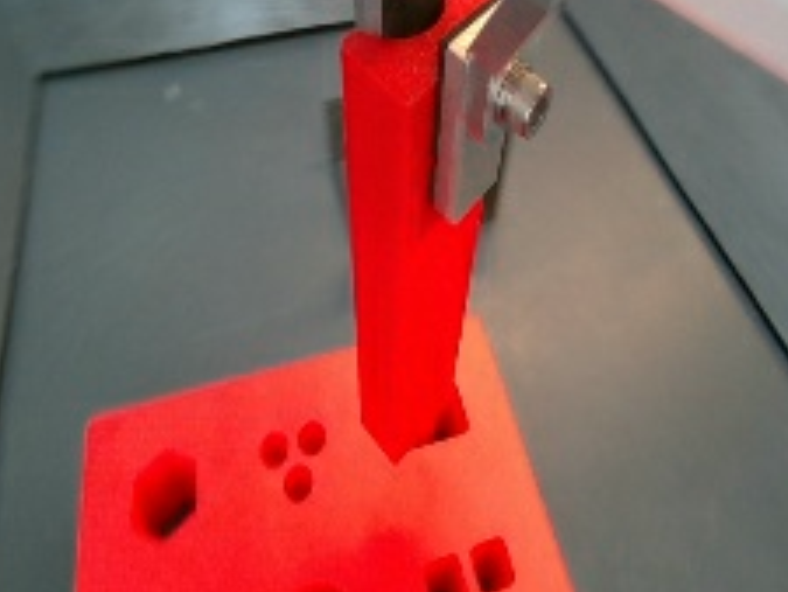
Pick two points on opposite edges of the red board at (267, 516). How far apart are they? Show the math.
True size ≈ 23.2 cm
Endpoints: (82, 516), (544, 516)
Size in the image = 544 − 82 = 462 px
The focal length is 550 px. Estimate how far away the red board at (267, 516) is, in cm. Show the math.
Depth = focal length × true size / size in the image = 550 × 23.2 / 462 = 27.6 cm
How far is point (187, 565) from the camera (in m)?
0.26
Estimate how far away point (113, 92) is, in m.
0.51
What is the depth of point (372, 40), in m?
0.13
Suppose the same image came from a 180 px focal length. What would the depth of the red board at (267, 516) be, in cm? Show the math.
Depth = focal length × true size / size in the image = 180 × 23.2 / 462 = 9.0 cm
